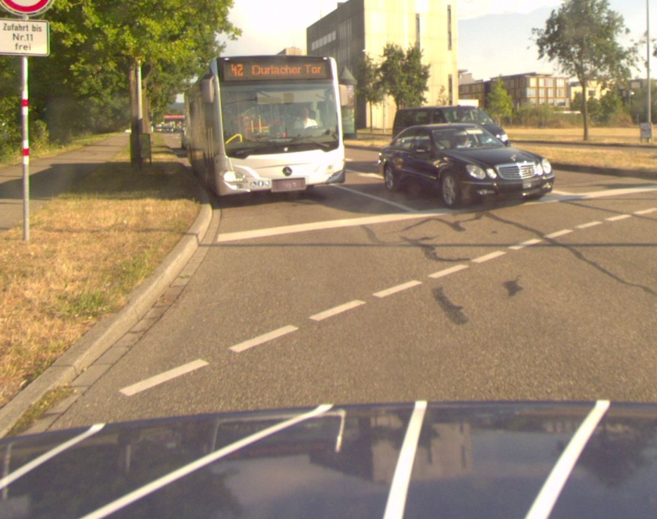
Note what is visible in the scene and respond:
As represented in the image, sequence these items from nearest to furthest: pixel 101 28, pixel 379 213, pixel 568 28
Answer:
pixel 379 213 → pixel 101 28 → pixel 568 28

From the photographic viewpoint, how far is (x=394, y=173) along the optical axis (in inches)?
441

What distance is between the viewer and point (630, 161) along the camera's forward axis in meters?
14.5

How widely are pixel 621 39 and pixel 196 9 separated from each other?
87.7 ft

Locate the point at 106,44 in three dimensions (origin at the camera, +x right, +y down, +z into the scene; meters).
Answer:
(-5.42, -5.33, 13.66)

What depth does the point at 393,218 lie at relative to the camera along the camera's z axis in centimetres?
924

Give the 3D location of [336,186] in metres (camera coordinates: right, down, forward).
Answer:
(0.21, -1.46, 10.93)

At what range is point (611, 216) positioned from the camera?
7944 millimetres

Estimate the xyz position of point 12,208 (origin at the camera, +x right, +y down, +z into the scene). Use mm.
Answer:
(-6127, -1157, 12013)

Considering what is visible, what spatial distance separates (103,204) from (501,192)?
7909mm

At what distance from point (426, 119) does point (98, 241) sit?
11006 millimetres

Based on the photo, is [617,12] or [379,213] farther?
[617,12]

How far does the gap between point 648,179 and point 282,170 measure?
800cm

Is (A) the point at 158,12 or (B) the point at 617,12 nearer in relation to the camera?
(A) the point at 158,12

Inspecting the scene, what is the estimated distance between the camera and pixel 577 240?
6.68m

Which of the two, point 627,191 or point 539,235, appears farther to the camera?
point 627,191

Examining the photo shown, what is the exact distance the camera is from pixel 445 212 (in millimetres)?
8791

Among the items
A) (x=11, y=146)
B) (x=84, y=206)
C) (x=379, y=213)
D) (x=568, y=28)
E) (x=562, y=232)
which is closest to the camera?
(x=562, y=232)

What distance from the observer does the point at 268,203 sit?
11965mm

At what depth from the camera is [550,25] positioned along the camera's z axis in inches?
1227

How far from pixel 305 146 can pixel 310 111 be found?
1.83m

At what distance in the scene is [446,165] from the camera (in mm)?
9024

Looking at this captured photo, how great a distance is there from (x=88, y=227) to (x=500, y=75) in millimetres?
38660
